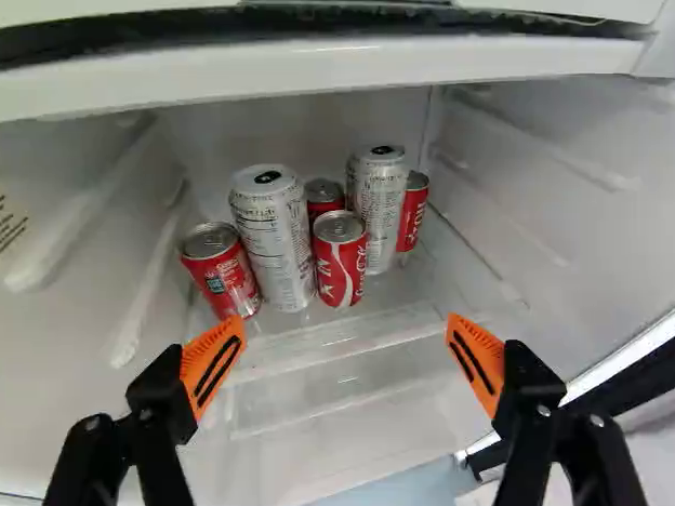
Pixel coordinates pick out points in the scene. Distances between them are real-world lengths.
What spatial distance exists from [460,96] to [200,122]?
341mm

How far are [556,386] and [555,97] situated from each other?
25.8 centimetres

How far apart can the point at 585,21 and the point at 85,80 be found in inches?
8.83

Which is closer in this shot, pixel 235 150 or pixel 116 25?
pixel 116 25

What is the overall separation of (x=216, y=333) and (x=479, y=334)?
0.153 metres

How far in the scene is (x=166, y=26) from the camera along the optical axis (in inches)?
3.70

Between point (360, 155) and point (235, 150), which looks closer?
point (360, 155)

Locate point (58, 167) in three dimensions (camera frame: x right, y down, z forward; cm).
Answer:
(-17.8, -5.5, 16.7)

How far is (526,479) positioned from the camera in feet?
0.251

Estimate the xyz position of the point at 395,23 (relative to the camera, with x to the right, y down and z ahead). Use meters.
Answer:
(0.024, -0.096, 0.110)

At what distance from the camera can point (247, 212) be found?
214 millimetres

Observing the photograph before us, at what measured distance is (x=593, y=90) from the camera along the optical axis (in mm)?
199

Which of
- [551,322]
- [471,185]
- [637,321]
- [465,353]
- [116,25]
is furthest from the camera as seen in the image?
[471,185]

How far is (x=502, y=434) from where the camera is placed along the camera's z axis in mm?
112

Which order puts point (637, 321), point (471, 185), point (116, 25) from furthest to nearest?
point (471, 185) > point (637, 321) > point (116, 25)

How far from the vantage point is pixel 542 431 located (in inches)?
3.57

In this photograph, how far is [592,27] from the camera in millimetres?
124

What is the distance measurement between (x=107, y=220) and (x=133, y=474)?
0.186 m

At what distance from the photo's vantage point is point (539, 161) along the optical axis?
0.255 m

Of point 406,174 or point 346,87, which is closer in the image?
point 346,87

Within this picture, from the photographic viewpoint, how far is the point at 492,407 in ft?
0.389

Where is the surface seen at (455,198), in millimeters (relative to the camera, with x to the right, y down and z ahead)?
(182, -83, 393)

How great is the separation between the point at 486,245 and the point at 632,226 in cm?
16.1
